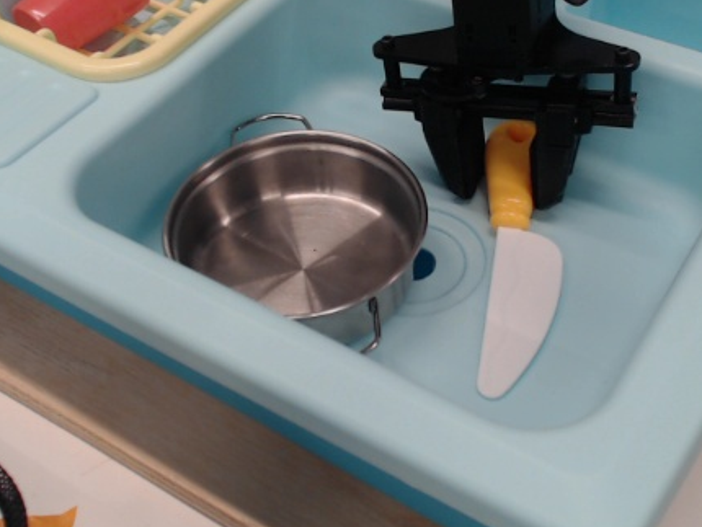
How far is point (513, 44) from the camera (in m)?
0.362
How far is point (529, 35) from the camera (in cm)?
35.9
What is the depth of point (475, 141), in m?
0.421
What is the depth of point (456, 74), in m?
0.398
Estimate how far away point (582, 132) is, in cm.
38.8
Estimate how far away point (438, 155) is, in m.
0.401
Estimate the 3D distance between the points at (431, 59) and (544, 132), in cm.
5.1
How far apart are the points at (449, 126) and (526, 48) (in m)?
0.047
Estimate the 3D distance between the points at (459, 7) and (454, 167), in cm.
7.1
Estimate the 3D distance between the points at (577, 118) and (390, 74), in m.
0.077
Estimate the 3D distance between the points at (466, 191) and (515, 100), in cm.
5.0
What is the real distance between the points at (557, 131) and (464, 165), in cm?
4.9
